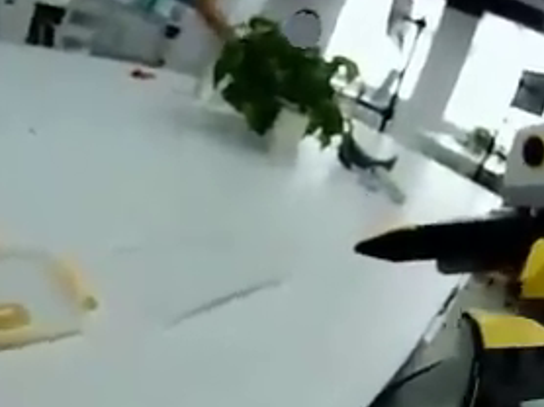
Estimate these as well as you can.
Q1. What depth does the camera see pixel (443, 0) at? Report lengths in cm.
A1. Around 473.4 cm

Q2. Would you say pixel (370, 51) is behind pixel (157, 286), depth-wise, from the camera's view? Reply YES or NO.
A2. YES

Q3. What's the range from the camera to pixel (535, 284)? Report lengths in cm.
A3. Around 16.2 cm

